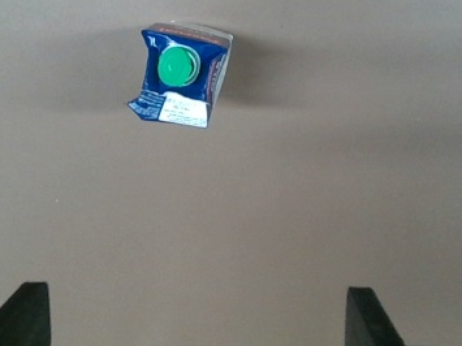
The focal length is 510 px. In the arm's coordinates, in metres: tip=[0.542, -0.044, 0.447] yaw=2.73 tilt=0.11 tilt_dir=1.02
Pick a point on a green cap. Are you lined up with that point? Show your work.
Green cap: at (178, 65)
Spot straight below the gripper: (227, 103)
Error right in the picture ≈ -0.032 m
Error up in the picture ≈ 0.063 m
Picture right, in the arm's axes = (cos(yaw), sin(yaw)) = (cos(2.73), sin(2.73)) = (-0.916, 0.400)
Picture up, in the arm's axes = (-sin(yaw), cos(yaw)) = (-0.400, -0.916)
Move = error right * picture right + error up * picture up = -0.032 * (-0.916, 0.400) + 0.063 * (-0.400, -0.916) = (0.004, -0.071) m
Goal = tip + move = (0.542, -0.044) + (0.004, -0.071) = (0.546, -0.115) m
Length of the move = sqrt(0.004^2 + (-0.071)^2) = 0.071 m
Lined up (within 0.02 m)? 0.071 >= 0.02, so no
